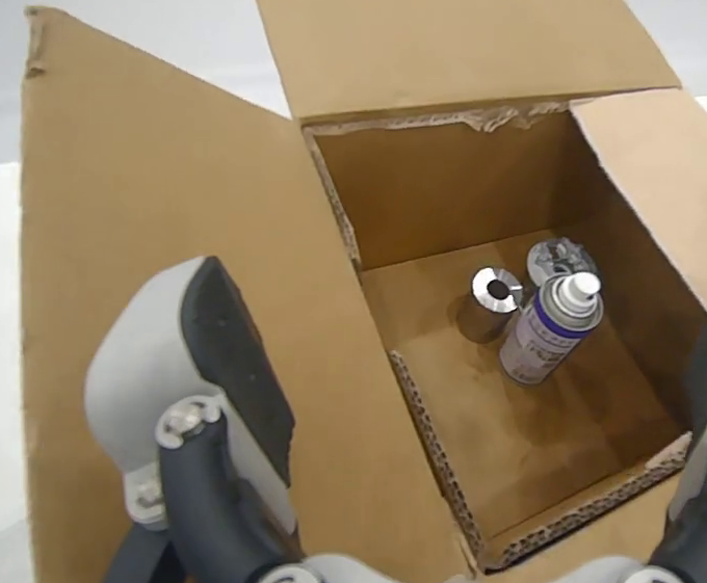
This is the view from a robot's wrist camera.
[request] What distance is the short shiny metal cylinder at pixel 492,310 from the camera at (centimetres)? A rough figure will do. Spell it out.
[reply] thirty-five centimetres
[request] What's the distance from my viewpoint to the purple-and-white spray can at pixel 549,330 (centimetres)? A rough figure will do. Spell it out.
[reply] thirty centimetres
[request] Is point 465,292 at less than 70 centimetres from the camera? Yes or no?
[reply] yes
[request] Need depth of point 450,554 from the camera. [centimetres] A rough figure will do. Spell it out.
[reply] seventeen centimetres
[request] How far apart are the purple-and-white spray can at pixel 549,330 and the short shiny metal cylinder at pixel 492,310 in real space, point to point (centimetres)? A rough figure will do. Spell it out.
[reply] six centimetres
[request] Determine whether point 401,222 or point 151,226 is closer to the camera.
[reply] point 151,226
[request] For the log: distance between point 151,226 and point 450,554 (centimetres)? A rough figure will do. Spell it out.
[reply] sixteen centimetres
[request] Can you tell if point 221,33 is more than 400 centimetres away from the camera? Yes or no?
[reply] no
